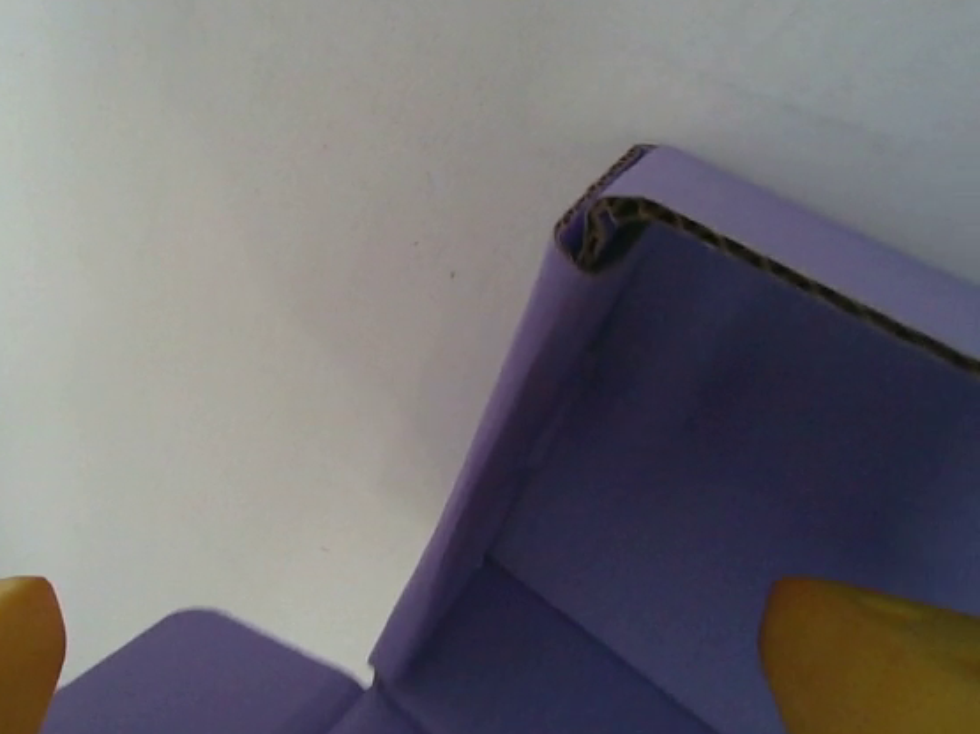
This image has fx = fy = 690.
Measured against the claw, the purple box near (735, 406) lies right.
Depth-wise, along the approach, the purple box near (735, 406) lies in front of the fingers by 29 mm.
